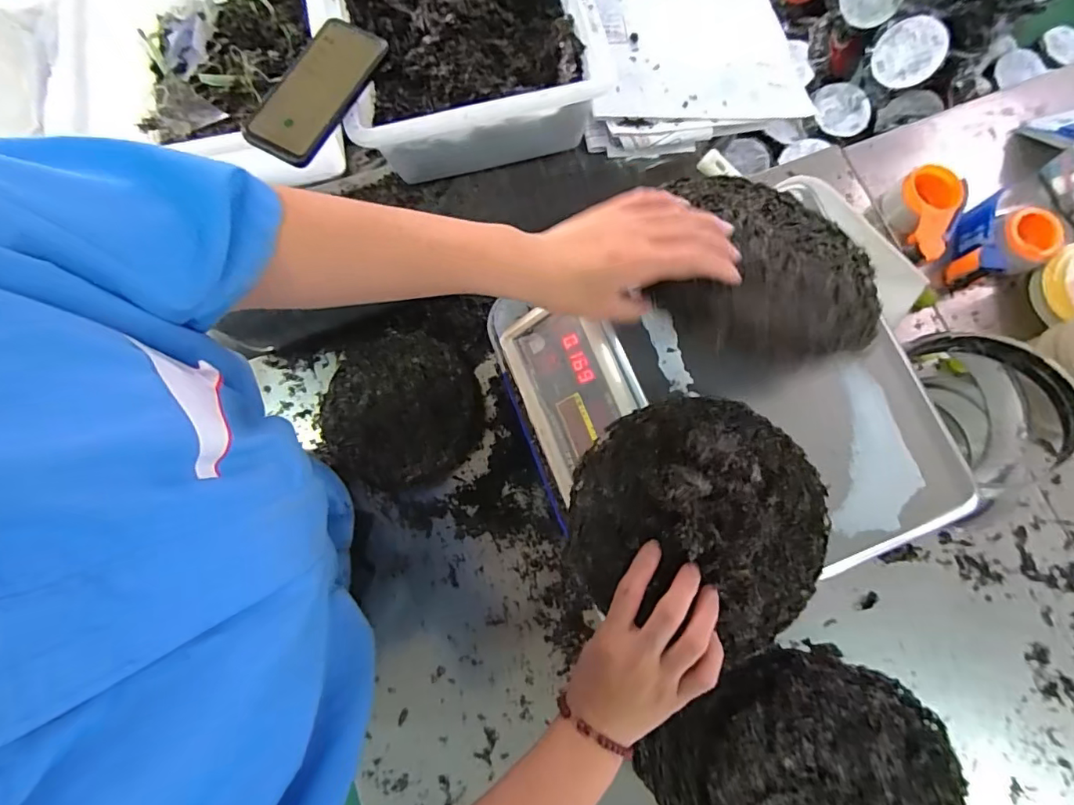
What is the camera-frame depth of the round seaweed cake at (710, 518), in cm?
38.7
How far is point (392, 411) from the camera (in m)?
0.684
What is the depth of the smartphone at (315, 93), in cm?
51.7
